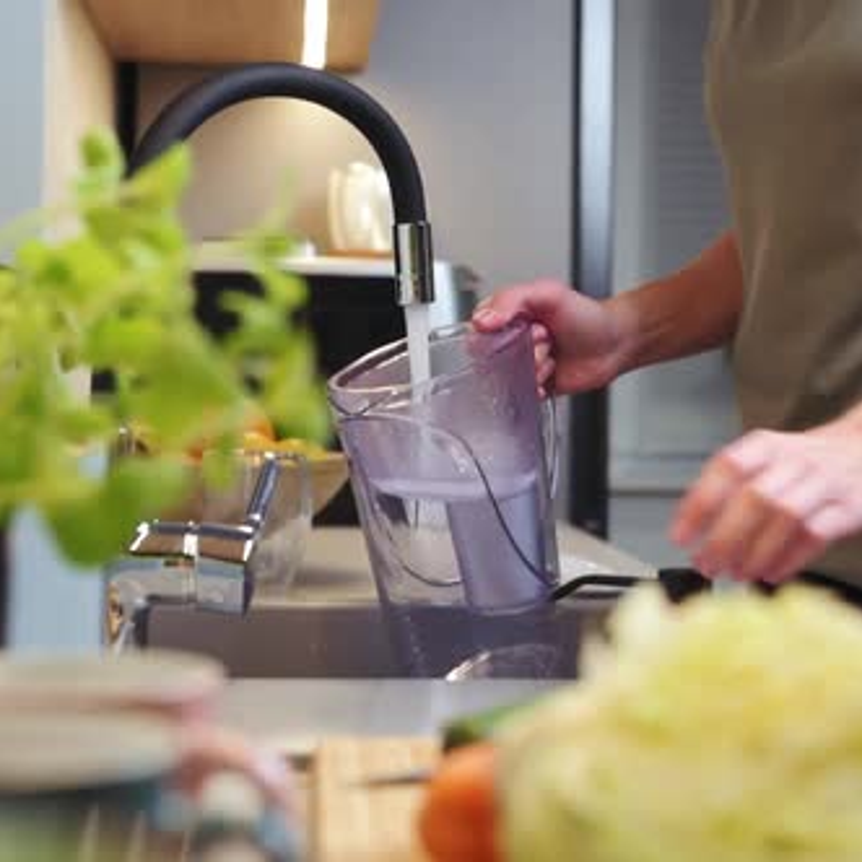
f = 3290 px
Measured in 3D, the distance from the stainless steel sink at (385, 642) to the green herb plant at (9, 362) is 1.25 meters.
